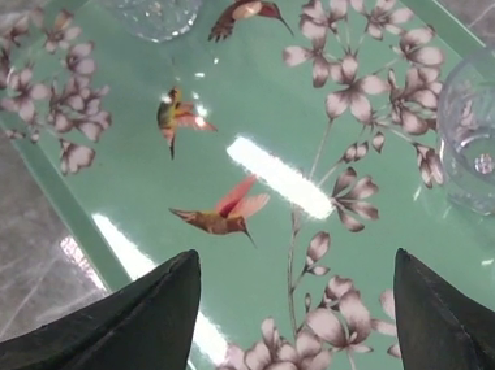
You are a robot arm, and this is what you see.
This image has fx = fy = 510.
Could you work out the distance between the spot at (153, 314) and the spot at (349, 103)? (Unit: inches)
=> The estimated distance from the spot at (349, 103) to the spot at (153, 314) is 11.3 inches.
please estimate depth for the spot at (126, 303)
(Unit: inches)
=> The camera is separated from the spot at (126, 303) by 4.1 inches.
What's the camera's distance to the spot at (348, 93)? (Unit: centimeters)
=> The camera sees the spot at (348, 93) at a depth of 36.8 centimeters.
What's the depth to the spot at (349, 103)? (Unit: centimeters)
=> The distance between the lens and the spot at (349, 103) is 36.5 centimeters.
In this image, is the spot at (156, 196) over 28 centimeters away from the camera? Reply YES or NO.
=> YES
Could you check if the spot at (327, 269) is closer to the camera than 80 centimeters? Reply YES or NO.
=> YES
